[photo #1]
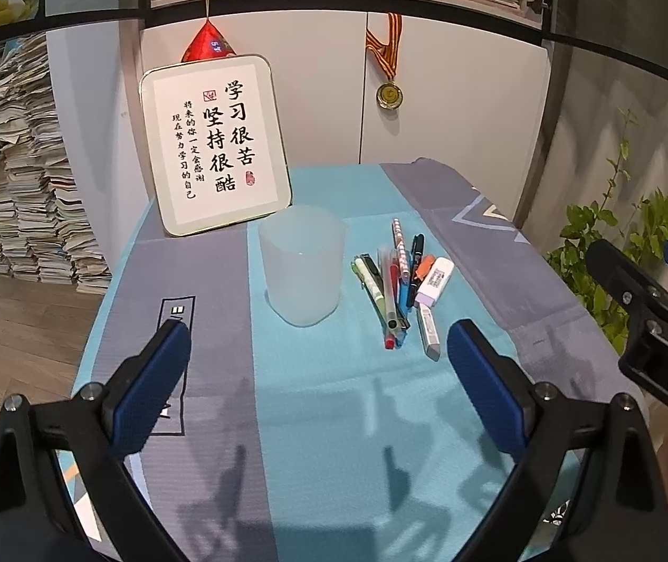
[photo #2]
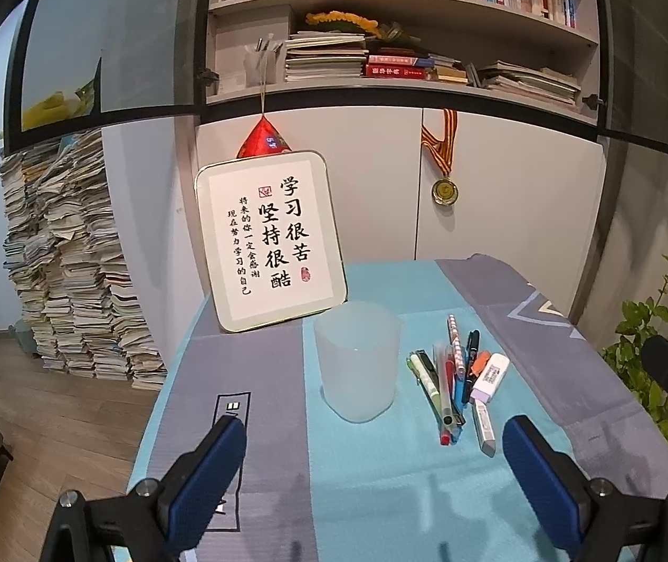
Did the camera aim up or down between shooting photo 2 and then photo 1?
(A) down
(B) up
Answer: A
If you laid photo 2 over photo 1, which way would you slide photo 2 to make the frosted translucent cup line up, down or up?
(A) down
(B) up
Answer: B
